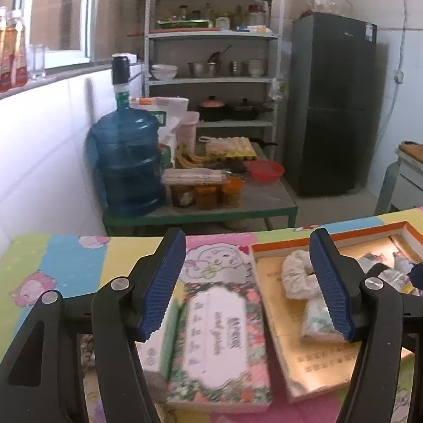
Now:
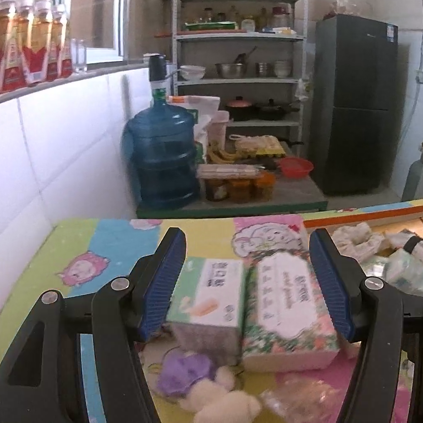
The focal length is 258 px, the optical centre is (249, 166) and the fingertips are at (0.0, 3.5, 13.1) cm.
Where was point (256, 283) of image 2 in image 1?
[186, 322]
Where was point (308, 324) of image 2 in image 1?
[236, 374]
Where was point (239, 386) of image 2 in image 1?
[173, 421]
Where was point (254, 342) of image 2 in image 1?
[177, 388]
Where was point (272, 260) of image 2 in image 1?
[206, 297]
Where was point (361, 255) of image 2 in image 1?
[311, 288]
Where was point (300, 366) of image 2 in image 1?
[234, 410]
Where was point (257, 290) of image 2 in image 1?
[186, 331]
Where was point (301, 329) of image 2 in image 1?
[228, 380]
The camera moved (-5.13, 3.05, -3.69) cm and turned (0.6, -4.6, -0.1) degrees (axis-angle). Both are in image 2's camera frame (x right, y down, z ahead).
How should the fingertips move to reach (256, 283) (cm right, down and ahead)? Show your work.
In image 1: (186, 322)
Lens distortion: too large to triangulate
Depth by eye ~ 25.1 cm
Right of the camera ~ 0.7 cm
Down from the camera ~ 12.3 cm
From the fingertips = (right, down, depth) - fingertips = (0.7, 12.3, 25.1) - (0.0, 3.5, 13.1) = (0.7, 8.8, 12.0) cm
Between the fingers? no
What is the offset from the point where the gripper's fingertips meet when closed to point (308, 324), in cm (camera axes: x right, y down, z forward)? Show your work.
In image 1: (236, 374)
Lens distortion: too large to triangulate
Depth by eye ~ 19.7 cm
Right of the camera ~ 5.3 cm
Down from the camera ~ 14.3 cm
From the fingertips = (right, down, depth) - fingertips = (5.3, 14.3, 19.7) - (0.0, 3.5, 13.1) = (5.3, 10.8, 6.6) cm
Between the fingers? no
